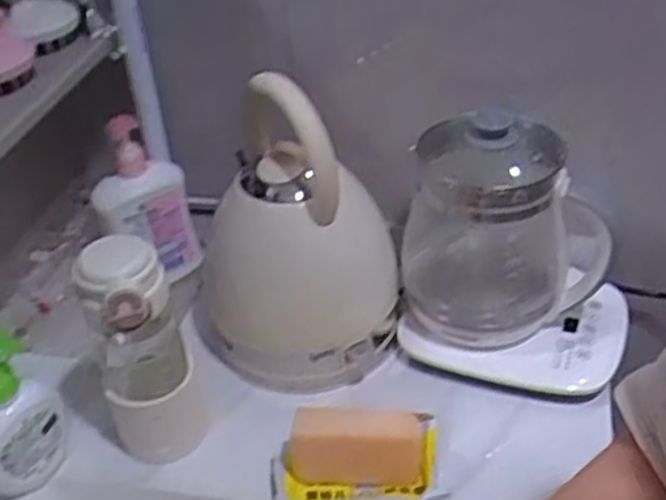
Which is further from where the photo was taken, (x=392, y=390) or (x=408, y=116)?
(x=408, y=116)

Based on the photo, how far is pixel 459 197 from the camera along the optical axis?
70.0 centimetres

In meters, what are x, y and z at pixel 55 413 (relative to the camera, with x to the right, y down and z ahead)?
(-0.241, 0.142, 0.712)

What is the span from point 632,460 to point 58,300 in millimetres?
602

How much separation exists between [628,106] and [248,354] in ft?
1.654

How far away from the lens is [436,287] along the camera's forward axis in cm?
80.2

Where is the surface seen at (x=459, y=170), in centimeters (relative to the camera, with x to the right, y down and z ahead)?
(11.7, -7.4, 77.3)

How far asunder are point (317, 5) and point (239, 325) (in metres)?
0.328

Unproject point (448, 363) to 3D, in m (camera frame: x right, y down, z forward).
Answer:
(0.114, 0.113, 0.817)

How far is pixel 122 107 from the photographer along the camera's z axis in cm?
89.8

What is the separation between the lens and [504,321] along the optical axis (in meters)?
0.760

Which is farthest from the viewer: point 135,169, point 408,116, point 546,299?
point 408,116

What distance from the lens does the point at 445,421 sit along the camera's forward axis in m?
0.743

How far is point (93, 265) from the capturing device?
0.632 meters

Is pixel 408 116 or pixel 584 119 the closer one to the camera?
pixel 584 119

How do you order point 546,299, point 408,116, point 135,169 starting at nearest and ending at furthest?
point 546,299 → point 135,169 → point 408,116

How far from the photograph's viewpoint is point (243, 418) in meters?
0.787

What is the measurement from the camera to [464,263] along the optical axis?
78.6cm

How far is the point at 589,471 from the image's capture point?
1.544 feet

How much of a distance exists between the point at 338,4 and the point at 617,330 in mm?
432

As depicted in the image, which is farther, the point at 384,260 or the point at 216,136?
the point at 216,136

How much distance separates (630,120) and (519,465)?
0.428 metres

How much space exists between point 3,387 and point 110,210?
9.26 inches
